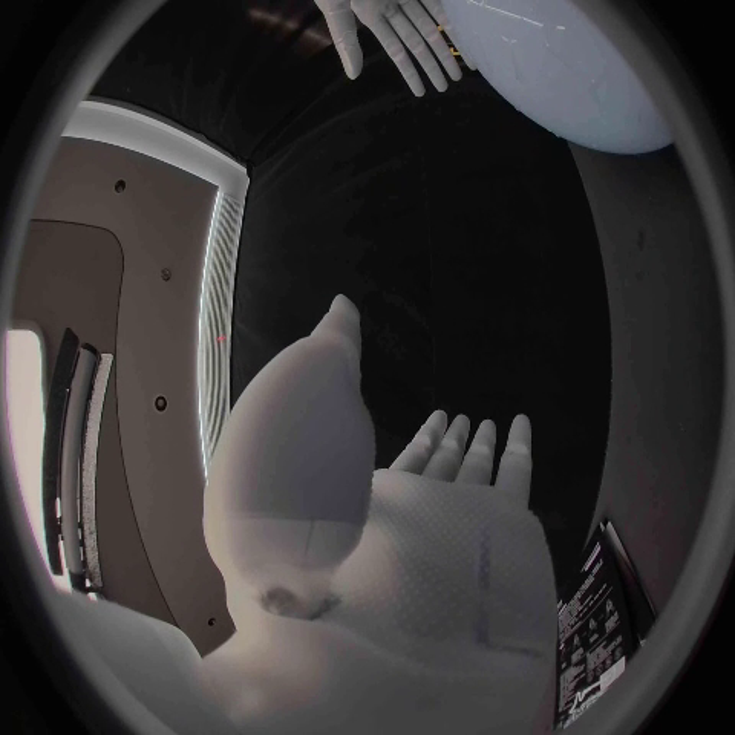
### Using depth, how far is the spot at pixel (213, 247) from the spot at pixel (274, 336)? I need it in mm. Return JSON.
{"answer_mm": 798}

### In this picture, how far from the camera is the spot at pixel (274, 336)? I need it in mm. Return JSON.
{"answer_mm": 979}

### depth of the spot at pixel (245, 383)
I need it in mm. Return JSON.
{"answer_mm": 1122}

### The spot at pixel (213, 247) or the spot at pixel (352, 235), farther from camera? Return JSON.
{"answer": "spot at pixel (213, 247)"}

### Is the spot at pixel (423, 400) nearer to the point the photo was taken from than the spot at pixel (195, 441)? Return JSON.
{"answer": true}

